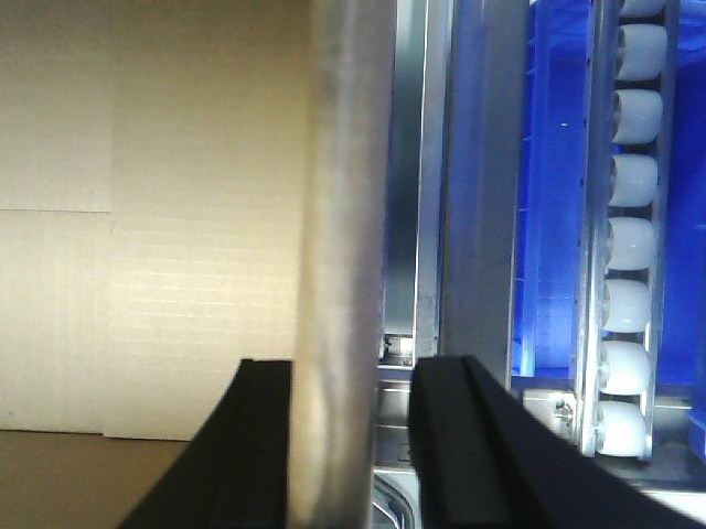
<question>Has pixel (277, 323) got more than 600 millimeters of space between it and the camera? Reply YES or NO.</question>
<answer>NO.</answer>
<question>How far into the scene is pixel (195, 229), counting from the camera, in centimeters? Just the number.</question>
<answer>30.5</answer>
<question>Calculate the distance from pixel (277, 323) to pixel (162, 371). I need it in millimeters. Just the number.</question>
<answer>70</answer>
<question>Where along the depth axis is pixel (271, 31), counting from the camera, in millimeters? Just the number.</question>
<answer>298</answer>
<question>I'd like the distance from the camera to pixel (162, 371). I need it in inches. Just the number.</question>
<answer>12.1</answer>
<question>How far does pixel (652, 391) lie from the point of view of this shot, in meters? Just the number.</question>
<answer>0.309</answer>
